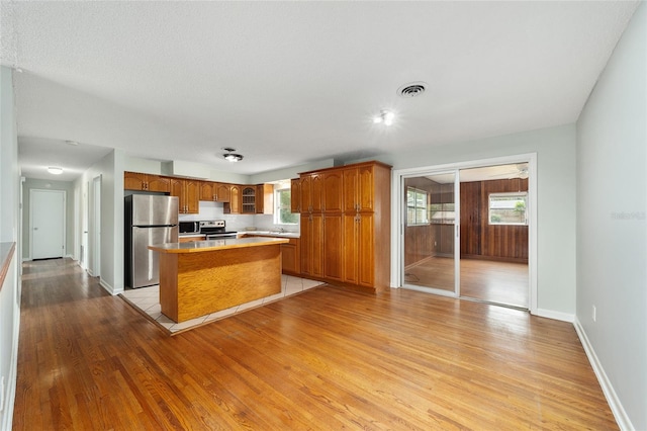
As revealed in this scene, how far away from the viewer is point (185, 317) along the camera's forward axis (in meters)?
3.17

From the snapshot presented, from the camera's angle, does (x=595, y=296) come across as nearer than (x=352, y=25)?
No

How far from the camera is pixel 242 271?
150 inches

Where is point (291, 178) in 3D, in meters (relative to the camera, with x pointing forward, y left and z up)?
(5.88, 0.72, 0.84)

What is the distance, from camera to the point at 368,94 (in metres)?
2.41

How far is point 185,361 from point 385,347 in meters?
1.84

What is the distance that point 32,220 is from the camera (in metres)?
7.46

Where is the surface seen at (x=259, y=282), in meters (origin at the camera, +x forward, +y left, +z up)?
(4.02, 1.00, -1.04)

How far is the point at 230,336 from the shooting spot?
9.10 ft

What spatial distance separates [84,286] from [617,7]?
288 inches

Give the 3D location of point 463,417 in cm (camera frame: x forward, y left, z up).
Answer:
(165, -89, -128)

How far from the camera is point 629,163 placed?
1.54m

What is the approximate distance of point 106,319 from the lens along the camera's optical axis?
10.7ft

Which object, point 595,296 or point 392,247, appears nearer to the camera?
point 595,296

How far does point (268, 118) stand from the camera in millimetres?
3018

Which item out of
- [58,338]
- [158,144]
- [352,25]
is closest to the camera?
[352,25]

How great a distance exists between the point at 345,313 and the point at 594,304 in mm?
2454

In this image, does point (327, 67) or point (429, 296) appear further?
point (429, 296)

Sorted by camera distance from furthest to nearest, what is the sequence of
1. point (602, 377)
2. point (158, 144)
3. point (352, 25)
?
point (158, 144) → point (602, 377) → point (352, 25)

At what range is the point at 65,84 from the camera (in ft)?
7.30

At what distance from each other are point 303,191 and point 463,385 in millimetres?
4032

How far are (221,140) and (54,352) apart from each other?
298 centimetres

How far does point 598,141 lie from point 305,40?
250 centimetres
